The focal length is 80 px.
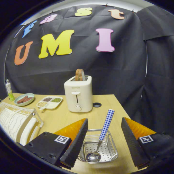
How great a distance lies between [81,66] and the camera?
25.22 inches

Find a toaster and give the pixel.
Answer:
[78,94]

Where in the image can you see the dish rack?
(17, 120)

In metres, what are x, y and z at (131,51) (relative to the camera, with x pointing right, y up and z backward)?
(0.404, 0.408, -0.586)

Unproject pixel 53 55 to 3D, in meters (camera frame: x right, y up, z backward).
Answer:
(-0.329, 0.324, -0.612)

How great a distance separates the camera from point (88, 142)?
185 millimetres

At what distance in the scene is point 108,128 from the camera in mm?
118

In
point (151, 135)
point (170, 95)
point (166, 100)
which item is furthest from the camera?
point (166, 100)

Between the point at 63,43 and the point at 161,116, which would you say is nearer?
the point at 161,116

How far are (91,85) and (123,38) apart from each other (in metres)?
0.652

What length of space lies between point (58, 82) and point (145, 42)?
1.002 meters

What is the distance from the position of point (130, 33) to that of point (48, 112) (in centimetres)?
103.6

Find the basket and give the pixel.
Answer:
(97, 148)

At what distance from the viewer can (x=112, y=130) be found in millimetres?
232

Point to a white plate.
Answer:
[28,131]

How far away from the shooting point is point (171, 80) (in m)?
0.294

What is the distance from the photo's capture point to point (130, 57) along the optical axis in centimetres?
60.7

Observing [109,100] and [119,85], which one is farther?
[119,85]

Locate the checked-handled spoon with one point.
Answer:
(103, 135)

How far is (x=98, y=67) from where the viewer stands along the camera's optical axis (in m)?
0.647

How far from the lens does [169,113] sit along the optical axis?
0.920 feet

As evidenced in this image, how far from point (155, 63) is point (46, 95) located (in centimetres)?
104.3
